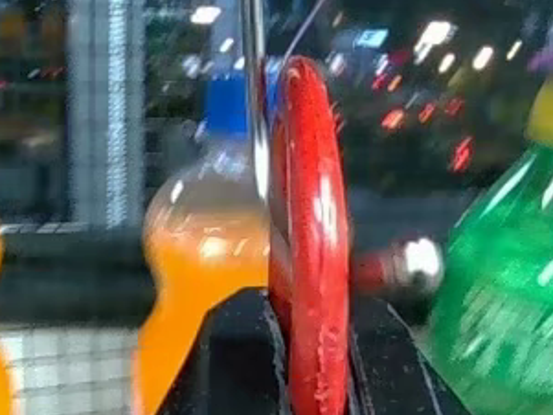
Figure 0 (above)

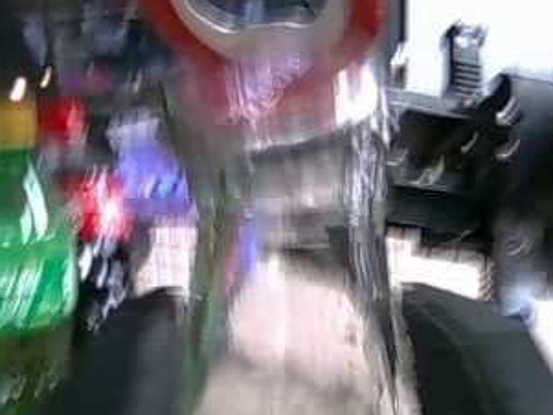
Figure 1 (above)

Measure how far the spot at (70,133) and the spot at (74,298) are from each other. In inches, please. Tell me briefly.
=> roughly 4.8 inches
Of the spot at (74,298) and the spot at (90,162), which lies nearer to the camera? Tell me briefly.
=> That's the spot at (74,298).
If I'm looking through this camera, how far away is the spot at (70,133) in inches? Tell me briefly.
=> Close to 16.5 inches.
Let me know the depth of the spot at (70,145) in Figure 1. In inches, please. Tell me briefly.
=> Somewhere near 16.3 inches.
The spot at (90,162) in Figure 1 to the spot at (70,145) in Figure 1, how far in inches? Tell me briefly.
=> 0.6 inches or so.
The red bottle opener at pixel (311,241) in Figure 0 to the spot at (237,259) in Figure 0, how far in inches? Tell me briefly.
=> Approximately 5.3 inches.
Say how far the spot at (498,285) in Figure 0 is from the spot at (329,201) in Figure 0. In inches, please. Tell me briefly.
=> Somewhere around 7.1 inches.
